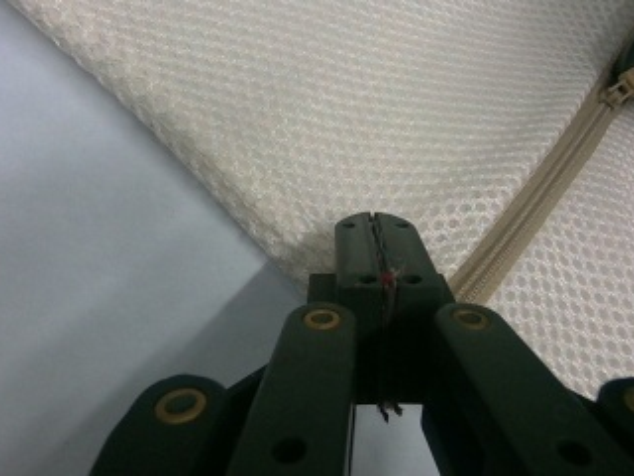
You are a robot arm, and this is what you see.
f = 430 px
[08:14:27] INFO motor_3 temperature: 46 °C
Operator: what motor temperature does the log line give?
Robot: the log gives a motor temperature of 46 °c.
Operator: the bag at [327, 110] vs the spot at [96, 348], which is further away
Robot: the bag at [327, 110]
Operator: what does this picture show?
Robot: it shows a dark robot gripper over a pale mesh fabric item with a zipper, lying on a light surface.
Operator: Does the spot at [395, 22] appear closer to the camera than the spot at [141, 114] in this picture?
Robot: no
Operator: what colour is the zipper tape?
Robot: the zipper tape is tan.
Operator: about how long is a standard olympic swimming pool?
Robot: 50 metres
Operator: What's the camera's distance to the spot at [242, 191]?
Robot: 10.4 centimeters
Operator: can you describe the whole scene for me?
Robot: a dark gripper with brass-coloured rings at its joints reaches up from the bottom of the view, with its fingers closed together. beyond it is a whitish mesh fabric item with a tan zipper running diagonally on the right. the surface on the left is plain and pale bluish grey, with a soft shadow on it.
